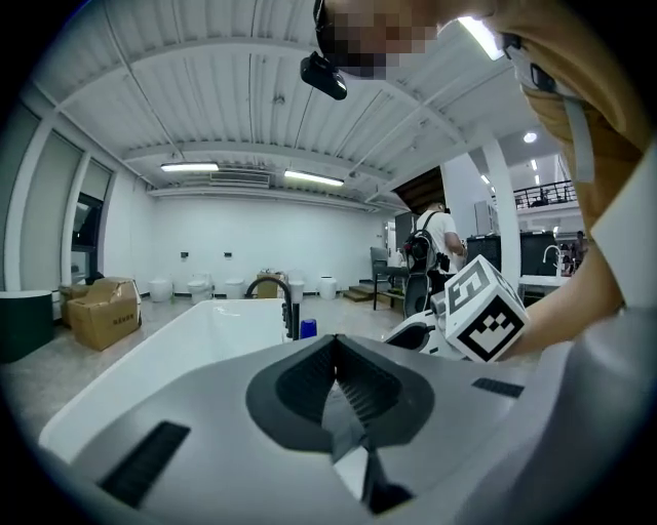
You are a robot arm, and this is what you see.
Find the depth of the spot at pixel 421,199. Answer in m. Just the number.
3.27
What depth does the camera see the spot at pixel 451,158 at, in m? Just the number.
1.89
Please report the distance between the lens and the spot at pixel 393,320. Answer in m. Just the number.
2.38
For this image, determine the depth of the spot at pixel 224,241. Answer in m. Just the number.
3.31
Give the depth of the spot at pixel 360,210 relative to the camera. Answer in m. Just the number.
4.67
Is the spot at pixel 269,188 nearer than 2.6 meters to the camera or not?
No.
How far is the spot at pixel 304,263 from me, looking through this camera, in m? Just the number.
4.04
